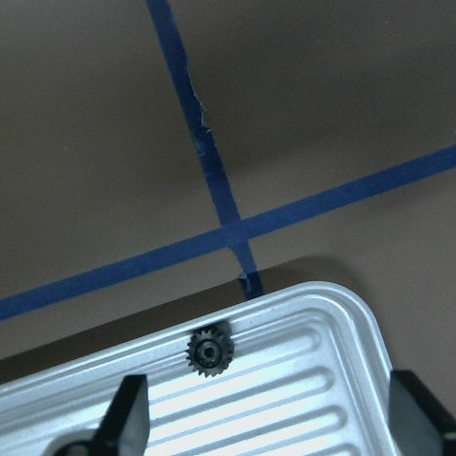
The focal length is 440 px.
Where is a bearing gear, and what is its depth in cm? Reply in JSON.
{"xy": [209, 346], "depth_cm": 20.5}
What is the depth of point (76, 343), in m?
0.217
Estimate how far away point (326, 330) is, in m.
0.210
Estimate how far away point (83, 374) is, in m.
0.213
